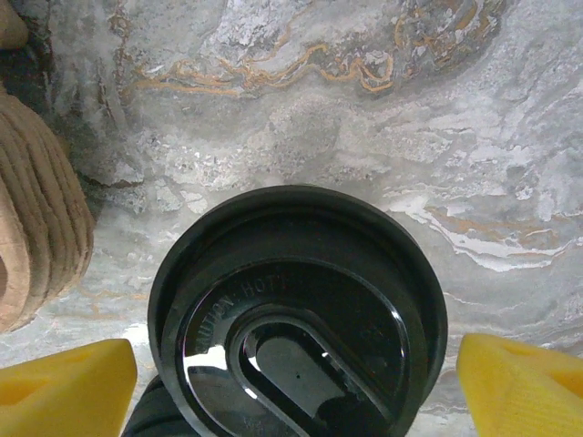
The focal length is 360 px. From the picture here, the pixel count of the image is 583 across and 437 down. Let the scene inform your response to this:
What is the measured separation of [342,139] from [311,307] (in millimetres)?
131

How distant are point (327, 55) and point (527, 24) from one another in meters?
0.103

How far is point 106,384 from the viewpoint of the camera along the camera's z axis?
0.081 meters

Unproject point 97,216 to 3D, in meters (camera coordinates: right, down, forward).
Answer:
(-0.119, -0.002, 0.217)

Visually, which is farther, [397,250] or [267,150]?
[267,150]

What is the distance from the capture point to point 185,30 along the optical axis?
189mm

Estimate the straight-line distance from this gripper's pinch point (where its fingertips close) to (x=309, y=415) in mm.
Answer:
18

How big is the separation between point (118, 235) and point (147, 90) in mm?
89

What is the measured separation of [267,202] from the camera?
96 millimetres

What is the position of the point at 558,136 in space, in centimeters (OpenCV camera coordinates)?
(14.5, -4.5, 19.2)

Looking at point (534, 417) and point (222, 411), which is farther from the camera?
point (222, 411)

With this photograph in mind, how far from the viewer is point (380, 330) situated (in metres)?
0.089

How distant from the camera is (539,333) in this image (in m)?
0.220

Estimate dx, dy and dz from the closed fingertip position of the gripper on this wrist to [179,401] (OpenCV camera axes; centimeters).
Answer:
(-3.2, 1.5, 0.4)

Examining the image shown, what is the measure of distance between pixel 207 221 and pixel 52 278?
98 mm

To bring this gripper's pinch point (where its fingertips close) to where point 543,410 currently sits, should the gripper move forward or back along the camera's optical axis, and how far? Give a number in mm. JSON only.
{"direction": "back", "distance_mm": 29}

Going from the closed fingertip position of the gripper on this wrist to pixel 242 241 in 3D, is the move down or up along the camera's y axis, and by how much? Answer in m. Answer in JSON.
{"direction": "up", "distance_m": 0.030}

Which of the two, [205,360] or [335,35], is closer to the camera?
[205,360]

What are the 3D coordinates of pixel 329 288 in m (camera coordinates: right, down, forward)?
(0.009, 0.017, 0.087)

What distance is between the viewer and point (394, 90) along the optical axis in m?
0.191

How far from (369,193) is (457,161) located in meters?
0.052

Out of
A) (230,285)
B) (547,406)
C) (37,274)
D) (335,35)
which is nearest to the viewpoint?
(547,406)

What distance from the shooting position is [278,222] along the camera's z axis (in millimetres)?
94

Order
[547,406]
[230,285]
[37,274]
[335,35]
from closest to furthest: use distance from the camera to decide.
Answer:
[547,406] → [230,285] → [37,274] → [335,35]

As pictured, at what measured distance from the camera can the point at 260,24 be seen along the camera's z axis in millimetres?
187

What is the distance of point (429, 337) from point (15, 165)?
6.27 inches

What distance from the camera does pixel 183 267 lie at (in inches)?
3.96
